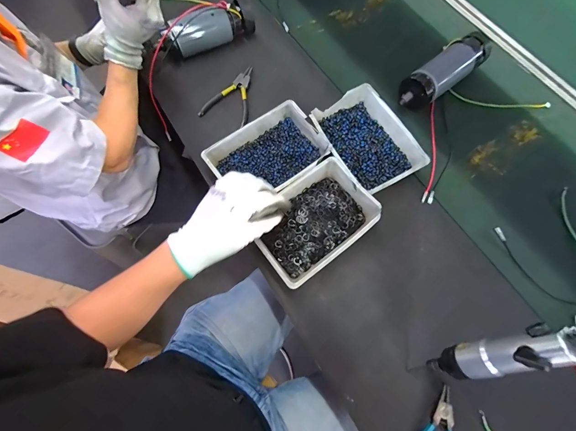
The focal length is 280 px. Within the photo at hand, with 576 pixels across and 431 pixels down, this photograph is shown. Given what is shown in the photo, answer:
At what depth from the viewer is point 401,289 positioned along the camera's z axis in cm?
47.1

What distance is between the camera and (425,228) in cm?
51.6

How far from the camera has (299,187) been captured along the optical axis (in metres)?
0.502

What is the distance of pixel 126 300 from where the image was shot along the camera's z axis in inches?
14.05

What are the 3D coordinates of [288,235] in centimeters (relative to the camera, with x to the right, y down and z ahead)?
(0.0, 3.6, 49.1)

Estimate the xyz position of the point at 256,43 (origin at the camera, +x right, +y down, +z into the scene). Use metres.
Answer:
(-0.074, -0.398, 0.654)

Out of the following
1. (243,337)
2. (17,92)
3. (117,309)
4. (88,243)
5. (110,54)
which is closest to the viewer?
(117,309)

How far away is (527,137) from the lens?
61.2 centimetres

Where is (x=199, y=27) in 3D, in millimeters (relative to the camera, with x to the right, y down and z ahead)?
(-192, -407, 610)

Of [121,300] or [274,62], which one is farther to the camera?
[274,62]

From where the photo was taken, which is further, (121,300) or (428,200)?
(428,200)

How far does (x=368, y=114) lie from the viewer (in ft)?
1.928

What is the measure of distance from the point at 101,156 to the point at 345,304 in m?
0.493

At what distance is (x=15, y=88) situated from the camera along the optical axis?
15.58 inches

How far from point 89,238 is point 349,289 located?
70.6 cm

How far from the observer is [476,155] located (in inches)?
23.22

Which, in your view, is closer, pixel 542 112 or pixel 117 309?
pixel 117 309

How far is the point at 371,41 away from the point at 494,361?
0.724 m

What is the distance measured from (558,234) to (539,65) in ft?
1.566

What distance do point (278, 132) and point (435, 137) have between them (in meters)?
0.327

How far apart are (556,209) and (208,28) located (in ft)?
2.658

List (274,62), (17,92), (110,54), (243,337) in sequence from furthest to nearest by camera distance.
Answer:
1. (274,62)
2. (243,337)
3. (110,54)
4. (17,92)

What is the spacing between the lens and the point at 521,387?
503 millimetres
